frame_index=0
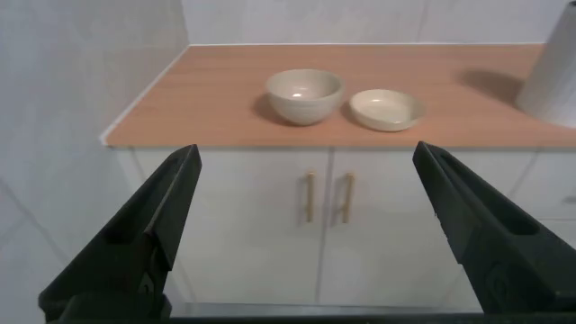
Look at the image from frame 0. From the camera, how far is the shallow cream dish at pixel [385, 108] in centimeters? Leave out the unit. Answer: 62.1
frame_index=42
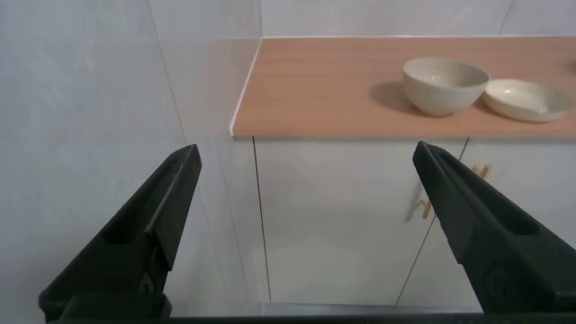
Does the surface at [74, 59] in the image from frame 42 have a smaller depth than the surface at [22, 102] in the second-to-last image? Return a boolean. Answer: True
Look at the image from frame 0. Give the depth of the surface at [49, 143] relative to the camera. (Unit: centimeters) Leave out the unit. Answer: 42.2
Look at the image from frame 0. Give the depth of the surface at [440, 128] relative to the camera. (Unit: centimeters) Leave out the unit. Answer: 55.9
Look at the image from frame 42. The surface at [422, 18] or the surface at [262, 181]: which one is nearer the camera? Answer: surface at [262, 181]
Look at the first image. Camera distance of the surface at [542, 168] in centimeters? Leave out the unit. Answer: 57.8
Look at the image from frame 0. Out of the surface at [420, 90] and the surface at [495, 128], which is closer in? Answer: surface at [495, 128]
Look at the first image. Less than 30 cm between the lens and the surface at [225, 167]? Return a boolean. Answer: False
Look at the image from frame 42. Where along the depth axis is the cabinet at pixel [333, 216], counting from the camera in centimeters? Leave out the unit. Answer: 65.7
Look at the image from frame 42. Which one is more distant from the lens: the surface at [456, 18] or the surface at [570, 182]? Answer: surface at [456, 18]
